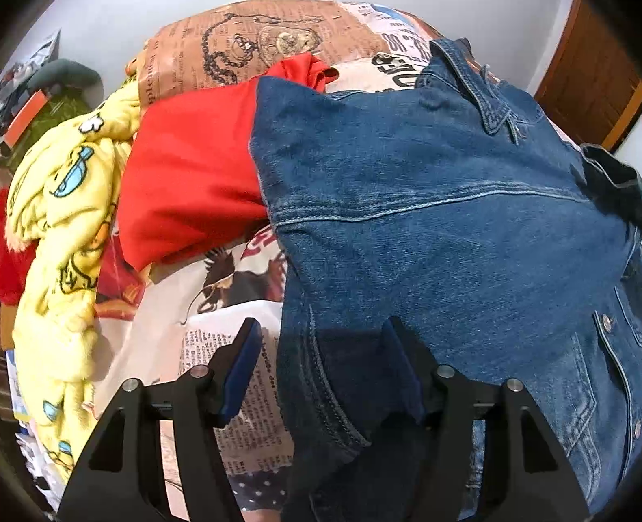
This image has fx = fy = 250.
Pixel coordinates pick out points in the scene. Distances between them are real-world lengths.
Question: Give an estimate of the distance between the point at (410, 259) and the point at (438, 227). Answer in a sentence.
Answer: Measured point to point, the point at (410, 259) and the point at (438, 227) are 0.026 m apart.

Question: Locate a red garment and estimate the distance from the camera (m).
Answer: (188, 173), 0.169 m

